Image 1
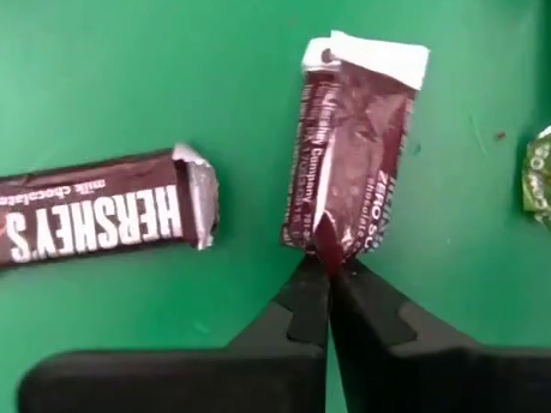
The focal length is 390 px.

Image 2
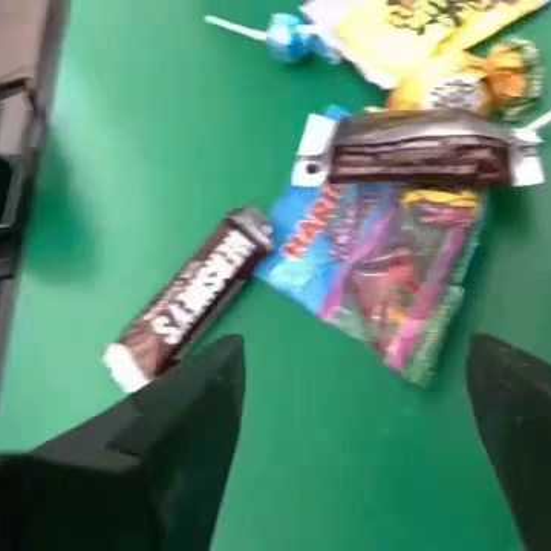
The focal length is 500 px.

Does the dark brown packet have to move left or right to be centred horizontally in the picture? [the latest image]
right
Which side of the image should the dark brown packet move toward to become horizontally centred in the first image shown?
left
